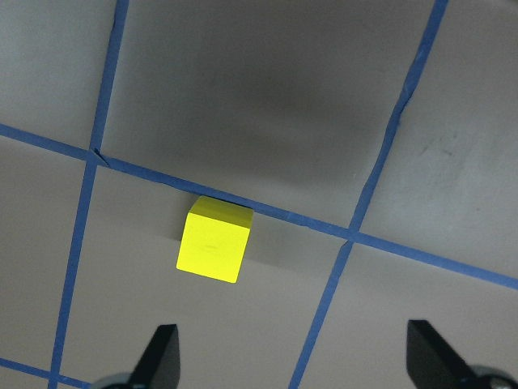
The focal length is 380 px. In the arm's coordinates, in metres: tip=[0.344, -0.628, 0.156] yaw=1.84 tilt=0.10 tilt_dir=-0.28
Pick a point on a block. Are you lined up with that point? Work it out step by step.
Block: pixel (216, 230)
Spot straight below the gripper: (287, 223)
Offset right in the image ≈ -0.051 m
Offset up in the image ≈ 0.010 m
Image right, in the arm's axes = (cos(yaw), sin(yaw)) = (cos(1.84), sin(1.84)) = (-0.266, 0.964)
Image up, in the arm's axes = (-sin(yaw), cos(yaw)) = (-0.964, -0.266)
Move = offset right * image right + offset up * image up = -0.051 * (-0.266, 0.964) + 0.010 * (-0.964, -0.266) = (0.004, -0.052) m
Target = tip + move = (0.344, -0.628) + (0.004, -0.052) = (0.348, -0.680) m
Distance to move = sqrt(0.004^2 + (-0.052)^2) = 0.052 m
Lined up (within 0.02 m)? 0.052 >= 0.02, so no
